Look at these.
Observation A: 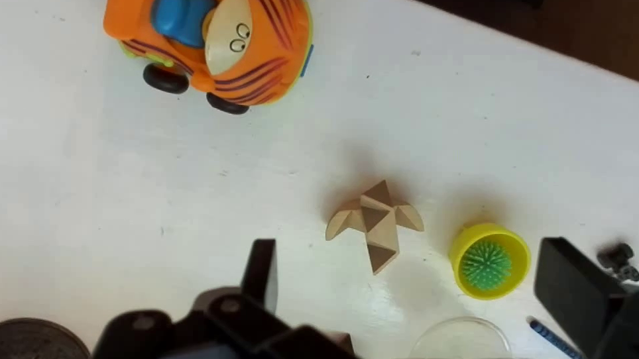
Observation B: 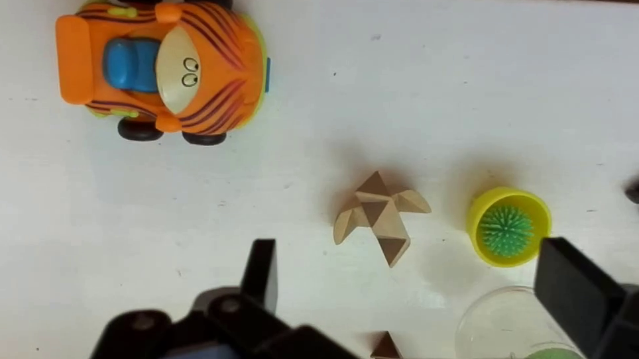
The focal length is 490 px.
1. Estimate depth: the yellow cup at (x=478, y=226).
34.8 centimetres
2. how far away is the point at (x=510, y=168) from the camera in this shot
36.1 centimetres
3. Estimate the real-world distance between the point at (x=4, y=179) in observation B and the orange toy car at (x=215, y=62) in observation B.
18.9 centimetres
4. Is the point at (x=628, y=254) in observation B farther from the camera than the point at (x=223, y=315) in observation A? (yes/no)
yes
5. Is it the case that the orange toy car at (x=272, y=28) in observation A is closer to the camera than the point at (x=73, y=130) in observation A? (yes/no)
yes
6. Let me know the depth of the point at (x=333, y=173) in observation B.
35.5 centimetres
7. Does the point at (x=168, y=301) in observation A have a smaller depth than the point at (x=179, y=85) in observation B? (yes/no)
no
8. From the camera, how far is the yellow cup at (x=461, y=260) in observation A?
36.3 centimetres
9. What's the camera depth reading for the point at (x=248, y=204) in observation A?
36.2 centimetres
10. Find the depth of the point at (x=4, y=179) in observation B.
34.3 centimetres
